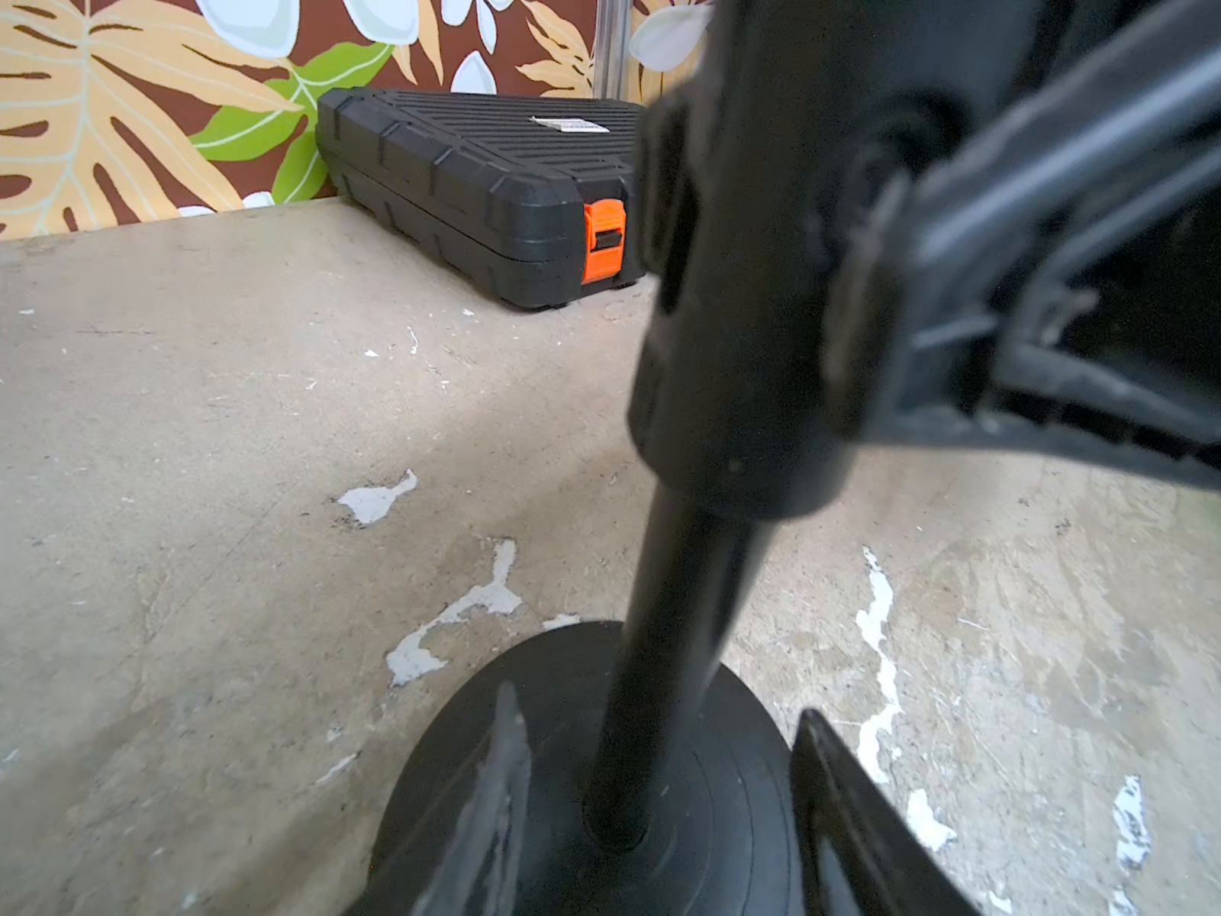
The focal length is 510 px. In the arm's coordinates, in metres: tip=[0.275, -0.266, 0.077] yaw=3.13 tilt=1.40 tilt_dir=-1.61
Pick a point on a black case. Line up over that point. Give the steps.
Black case: at (465, 176)
Spot straight below the gripper: (629, 874)
Offset right in the image ≈ -0.128 m
Offset up in the image ≈ 0.308 m
Image right, in the arm's axes = (cos(yaw), sin(yaw)) = (cos(3.13), sin(3.13)) = (-1.000, 0.012)
Image up, in the arm's axes = (-sin(yaw), cos(yaw)) = (-0.012, -1.000)
Move = offset right × image right + offset up × image up = -0.128 × (-1.000, 0.012) + 0.308 × (-0.012, -1.000) = (0.124, -0.310) m
New position = tip + move = (0.275, -0.266) + (0.124, -0.310) = (0.399, -0.576) m
Distance to move = √(0.124² + (-0.310)²) = 0.334 m
Already lined up (within 0.02 m)? 0.334 ≥ 0.02, so no
